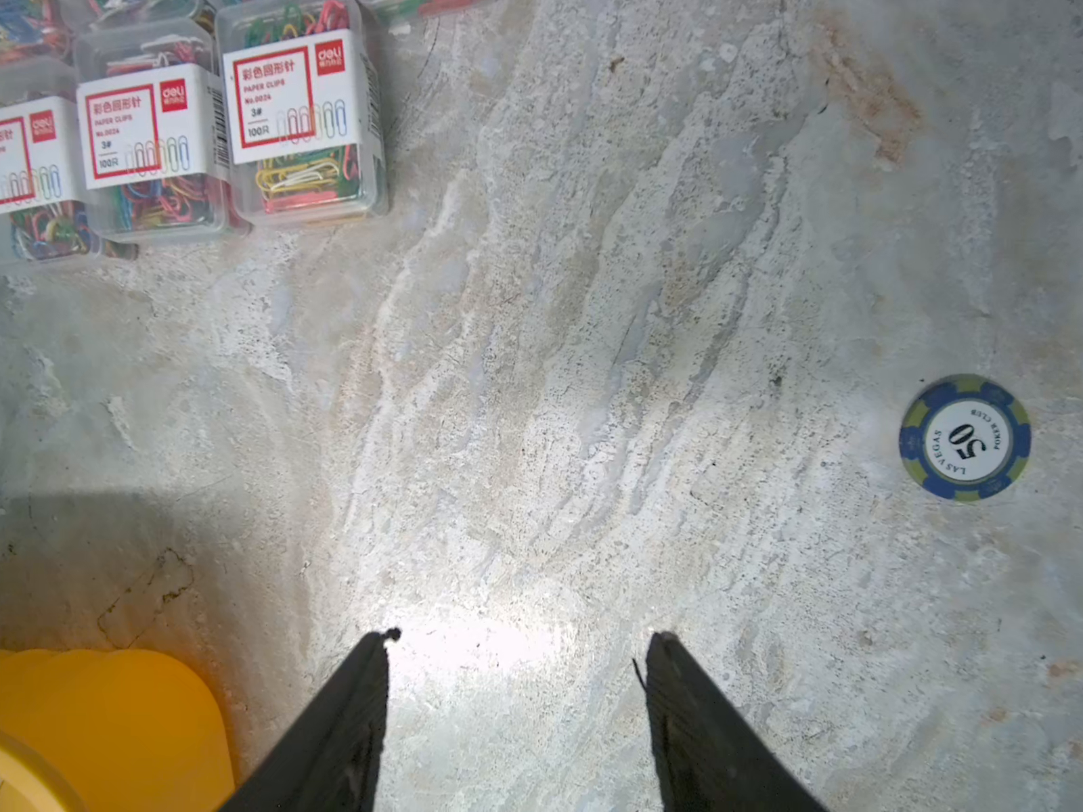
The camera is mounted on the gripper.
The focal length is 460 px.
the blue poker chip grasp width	43 millimeters
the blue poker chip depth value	161 millimeters
